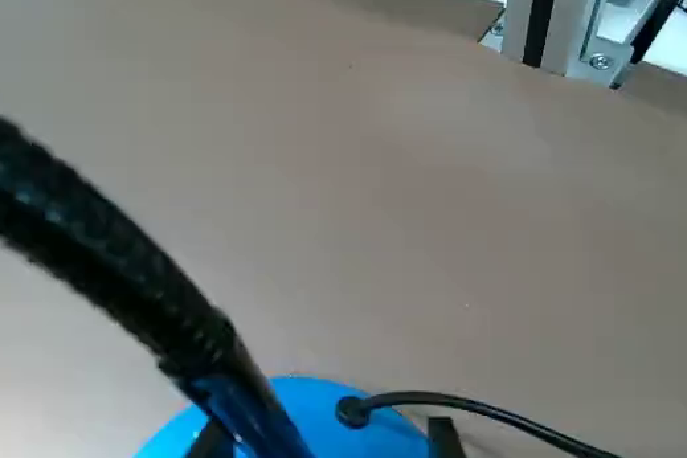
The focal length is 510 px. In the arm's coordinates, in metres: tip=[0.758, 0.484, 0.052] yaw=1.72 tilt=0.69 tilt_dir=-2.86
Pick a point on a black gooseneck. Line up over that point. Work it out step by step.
Black gooseneck: at (84, 266)
Going straight down, the gripper lands at: (346, 451)
Offset right in the image ≈ -0.003 m
Offset up in the image ≈ -0.013 m (as if seen from straight overhead; perspective puts the point's pixel above the landing spot)
Image right, in the arm's axes = (cos(yaw), sin(yaw)) = (cos(1.72), sin(1.72)) = (-0.149, 0.989)
Image up, in the arm's axes = (-sin(yaw), cos(yaw)) = (-0.989, -0.149)
Move = offset right * image right + offset up * image up = -0.003 * (-0.149, 0.989) + (-0.013) * (-0.989, -0.149) = (0.013, -0.001) m
New position = tip + move = (0.758, 0.484) + (0.013, -0.001) = (0.771, 0.483) m
Distance to move = sqrt(0.013^2 + (-0.001)^2) = 0.013 m
Lined up already (within 0.02 m)? 0.013 < 0.02, so yes
